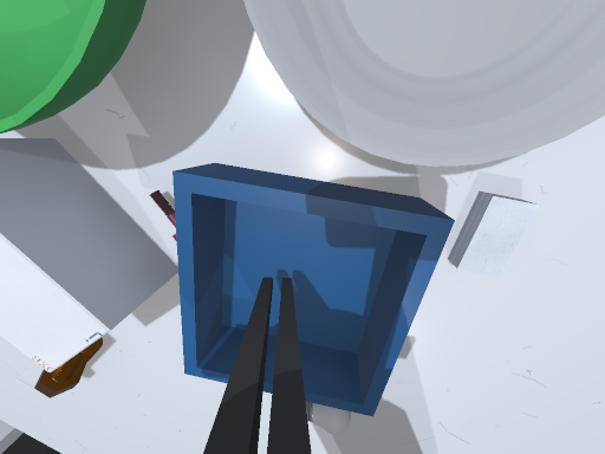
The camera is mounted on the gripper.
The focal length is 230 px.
Q1. How far must I push the gripper forward so the fingertips line up with pixel x=476, y=93? A rough figure will do.
A1. 4 cm

Q2. How far does the arm still need to advance before the fingertips are even with the bolt at x=164, y=207? A rough figure will do.
A2. 3 cm

Q3. hmm, the bolt at x=66, y=373... left of my hand or right?
A3. left

Q4. Figure out the distance from the fingertips to the tray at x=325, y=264. A rough figure will do.
A4. 3 cm

Q5. How far to the side of the end effector does the bulb lie? A rough figure will do.
A5. 3 cm right

Q6. The box at x=66, y=254 vs pixel x=222, y=231, closer to tool tip?
A6. pixel x=222, y=231

Q7. How far away is the block at x=490, y=233 from the hand's fingertips? A rough figure will do.
A7. 11 cm

Q8. How far is it from the fingertips to pixel x=151, y=13? A rough figure will do.
A8. 14 cm

